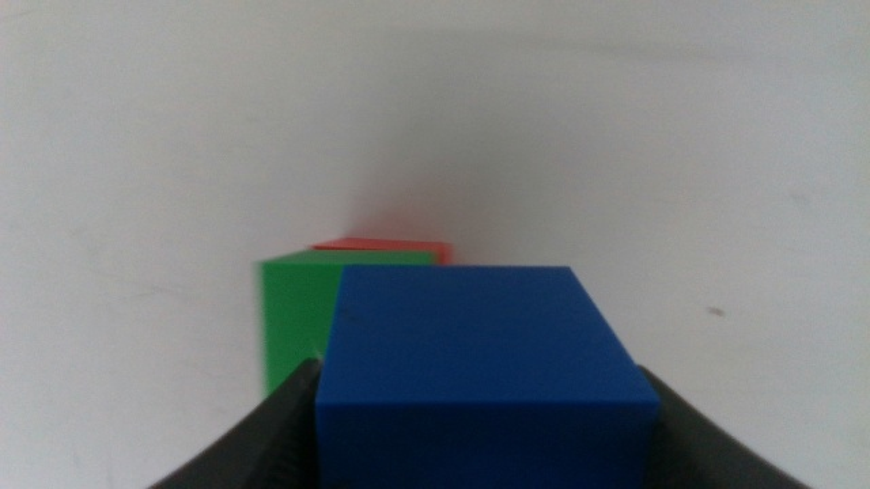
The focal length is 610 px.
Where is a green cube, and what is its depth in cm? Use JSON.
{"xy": [301, 276], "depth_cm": 17.7}
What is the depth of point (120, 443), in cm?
29.0
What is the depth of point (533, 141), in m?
0.271
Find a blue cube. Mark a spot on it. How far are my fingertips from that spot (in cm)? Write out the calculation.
Where the fingertips would meet: pixel (463, 413), depth ~ 11.9 cm
Blue cube: pixel (484, 393), depth ~ 9.2 cm
Forward = object depth - fingertip depth = 9.2 - 11.9 = -2.7 cm
Right of the fingertips ~ 0.1 cm
Down from the fingertips ~ -1.0 cm
Total distance = sqrt(forward**2 + right**2 + down**2) = sqrt((-2.7)**2 + 0.1**2 + (-1.0)**2) = 2.9 cm
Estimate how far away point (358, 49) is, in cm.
27.5
